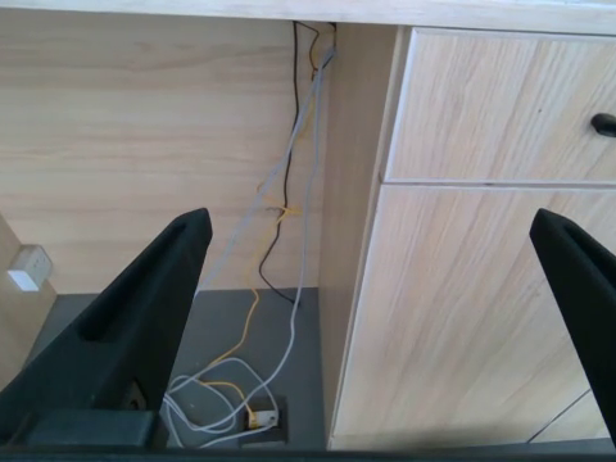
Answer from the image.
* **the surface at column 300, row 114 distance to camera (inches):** 31.3
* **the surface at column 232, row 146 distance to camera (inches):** 34.1
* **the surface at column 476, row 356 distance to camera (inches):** 23.8
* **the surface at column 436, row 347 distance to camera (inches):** 22.9
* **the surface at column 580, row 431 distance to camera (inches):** 31.9
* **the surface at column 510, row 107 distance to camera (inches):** 12.1
